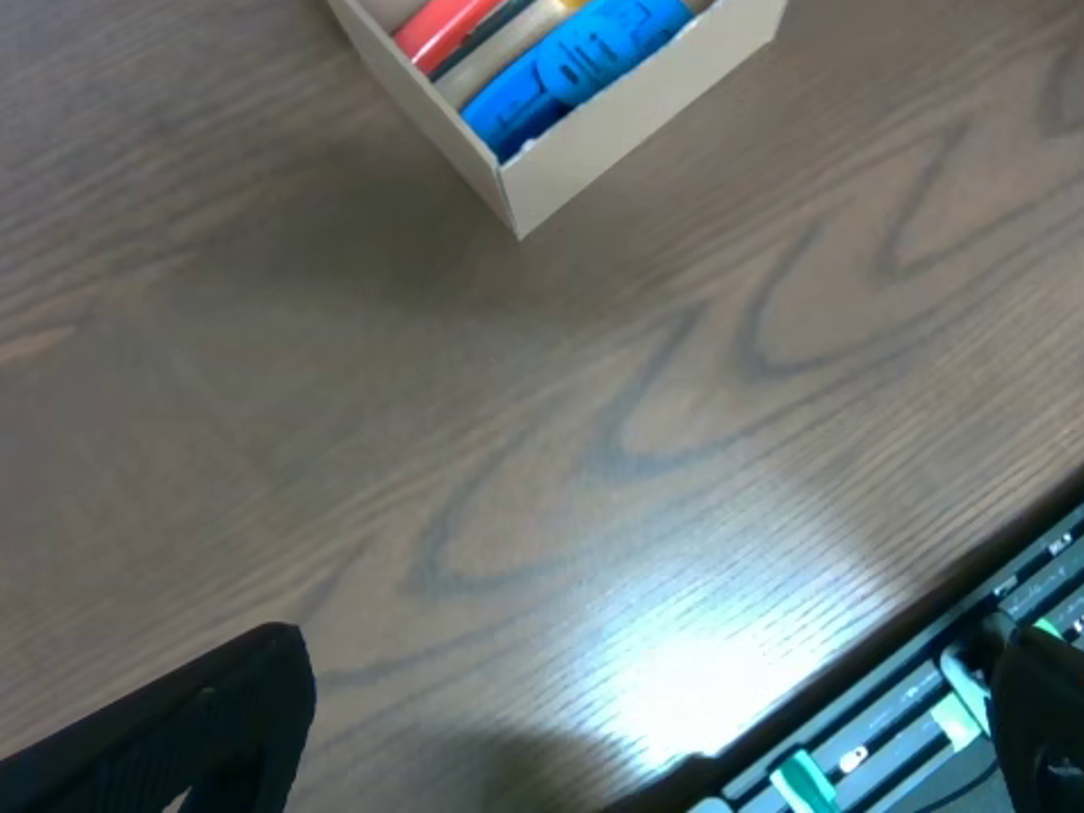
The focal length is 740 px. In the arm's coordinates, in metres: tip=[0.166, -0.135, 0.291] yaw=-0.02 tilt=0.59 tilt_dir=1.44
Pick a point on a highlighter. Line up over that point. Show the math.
Highlighter: at (627, 35)
Where the gripper would land: (602, 539)
Gap right in the image ≈ 0.009 m
Gap up in the image ≈ 0.266 m
Image right, in the arm's axes = (cos(yaw), sin(yaw)) = (cos(-0.02), sin(-0.02)) = (1.000, -0.020)
Image up, in the arm's axes = (-sin(yaw), cos(yaw)) = (0.020, 1.000)
Move = gap right × image right + gap up × image up = 0.009 × (1.000, -0.020) + 0.266 × (0.020, 1.000) = (0.014, 0.266) m
New position = tip + move = (0.166, -0.135) + (0.014, 0.266) = (0.180, 0.131) m
Distance to move = √(0.014² + 0.266²) = 0.266 m
Lined up already (within 0.02 m)? 0.266 ≥ 0.02, so no
